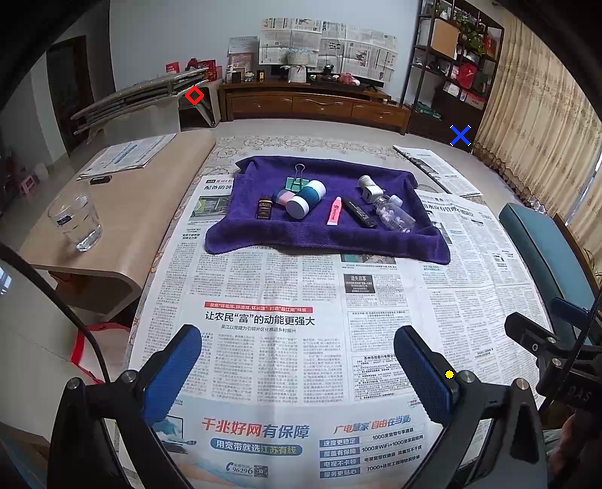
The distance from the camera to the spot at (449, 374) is 6.4 cm.
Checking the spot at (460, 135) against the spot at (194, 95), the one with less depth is the spot at (194, 95).
